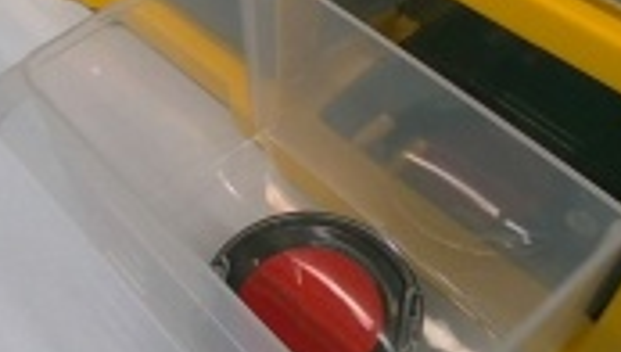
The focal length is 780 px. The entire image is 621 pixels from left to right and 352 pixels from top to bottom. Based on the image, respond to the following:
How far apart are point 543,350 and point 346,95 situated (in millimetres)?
78

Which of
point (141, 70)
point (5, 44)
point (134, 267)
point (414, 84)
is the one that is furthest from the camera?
point (5, 44)

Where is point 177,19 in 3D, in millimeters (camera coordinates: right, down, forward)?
(-35, -41, 202)

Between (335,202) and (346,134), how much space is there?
39 millimetres

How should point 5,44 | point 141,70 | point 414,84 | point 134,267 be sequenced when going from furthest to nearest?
point 5,44, point 141,70, point 414,84, point 134,267

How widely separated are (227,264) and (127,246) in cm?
7.7

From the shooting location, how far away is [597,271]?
152 millimetres

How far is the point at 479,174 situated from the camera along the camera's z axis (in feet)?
0.60

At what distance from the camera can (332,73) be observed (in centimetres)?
20.6

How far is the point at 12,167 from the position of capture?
282mm

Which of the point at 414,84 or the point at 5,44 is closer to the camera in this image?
the point at 414,84

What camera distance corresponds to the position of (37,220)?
0.27 m

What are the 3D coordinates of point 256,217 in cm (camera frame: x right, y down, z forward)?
(-1.9, 1.4, 26.8)

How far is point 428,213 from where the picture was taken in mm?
213

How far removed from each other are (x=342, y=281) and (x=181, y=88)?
0.07m

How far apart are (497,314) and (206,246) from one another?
0.10 m

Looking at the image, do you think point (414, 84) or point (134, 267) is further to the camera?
point (414, 84)

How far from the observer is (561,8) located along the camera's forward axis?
162mm

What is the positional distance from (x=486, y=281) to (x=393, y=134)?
1.87 inches

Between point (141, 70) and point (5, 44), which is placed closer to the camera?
point (141, 70)

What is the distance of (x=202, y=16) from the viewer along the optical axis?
0.21m

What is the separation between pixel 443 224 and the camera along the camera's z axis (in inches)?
8.28

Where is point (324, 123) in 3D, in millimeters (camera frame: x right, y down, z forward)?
(3, -15, 225)
